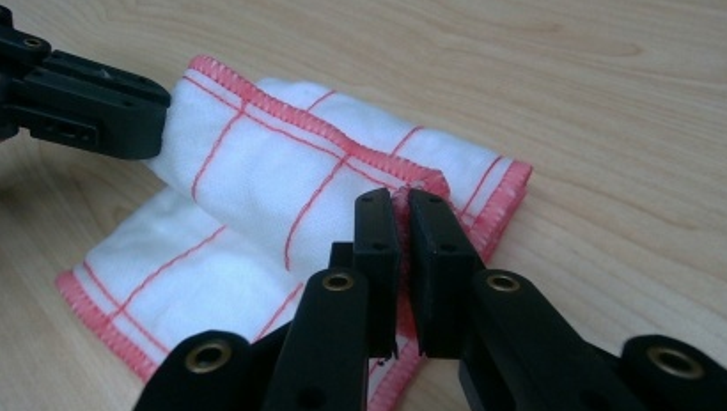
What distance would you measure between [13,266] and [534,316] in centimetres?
21.5

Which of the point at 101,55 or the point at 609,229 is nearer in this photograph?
the point at 609,229

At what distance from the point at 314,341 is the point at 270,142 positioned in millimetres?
82

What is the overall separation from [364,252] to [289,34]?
21.5 centimetres

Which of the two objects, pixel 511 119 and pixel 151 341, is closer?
pixel 151 341

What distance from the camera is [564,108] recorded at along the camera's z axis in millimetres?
181

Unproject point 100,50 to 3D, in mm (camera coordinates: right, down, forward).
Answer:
(-186, -110, 268)

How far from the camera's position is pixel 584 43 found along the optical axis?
0.673 feet

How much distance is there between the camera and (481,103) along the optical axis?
19.0 centimetres

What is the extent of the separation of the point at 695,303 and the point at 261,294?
143mm

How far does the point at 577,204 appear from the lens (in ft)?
0.501

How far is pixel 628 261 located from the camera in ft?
0.451

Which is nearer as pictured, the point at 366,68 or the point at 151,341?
the point at 151,341

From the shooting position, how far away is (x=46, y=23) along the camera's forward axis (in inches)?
11.93

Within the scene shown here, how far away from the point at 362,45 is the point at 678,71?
0.529ft

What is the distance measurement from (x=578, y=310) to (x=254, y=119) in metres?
0.128

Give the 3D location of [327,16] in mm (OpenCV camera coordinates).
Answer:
(-24, -125, 253)

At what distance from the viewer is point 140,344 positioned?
12.6 centimetres

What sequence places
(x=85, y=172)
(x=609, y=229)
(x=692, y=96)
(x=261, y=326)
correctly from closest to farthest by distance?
(x=261, y=326) → (x=609, y=229) → (x=692, y=96) → (x=85, y=172)

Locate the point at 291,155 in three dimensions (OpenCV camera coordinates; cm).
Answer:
(-2.2, -1.6, 11.8)

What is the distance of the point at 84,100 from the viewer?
0.423ft

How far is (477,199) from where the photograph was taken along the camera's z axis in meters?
0.133

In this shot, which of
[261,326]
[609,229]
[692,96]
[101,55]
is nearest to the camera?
[261,326]
